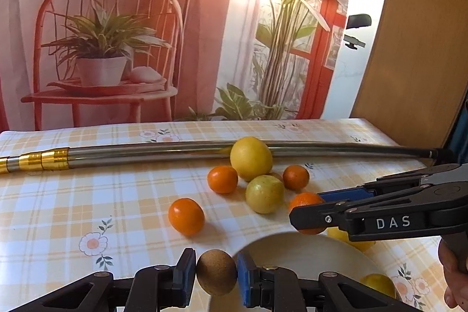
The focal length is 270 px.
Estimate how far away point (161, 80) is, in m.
0.717
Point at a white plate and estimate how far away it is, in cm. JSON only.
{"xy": [296, 261], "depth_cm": 26.9}
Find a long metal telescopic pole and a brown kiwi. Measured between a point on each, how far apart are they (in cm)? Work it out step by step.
Long metal telescopic pole: pixel (183, 153), depth ~ 38.1 cm
Brown kiwi: pixel (215, 274), depth ~ 13.3 cm
Offset in the image plane ~ 10.3 cm
Depth offset = 38.1 - 13.3 = 24.8 cm
Distance = sqrt(offset in the image plane**2 + depth offset**2) = sqrt(10.3**2 + 24.8**2) = 26.9 cm
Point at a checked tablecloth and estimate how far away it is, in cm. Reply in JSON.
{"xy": [37, 221], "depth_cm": 26.7}
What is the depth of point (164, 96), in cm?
75.0
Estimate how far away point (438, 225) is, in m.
0.107
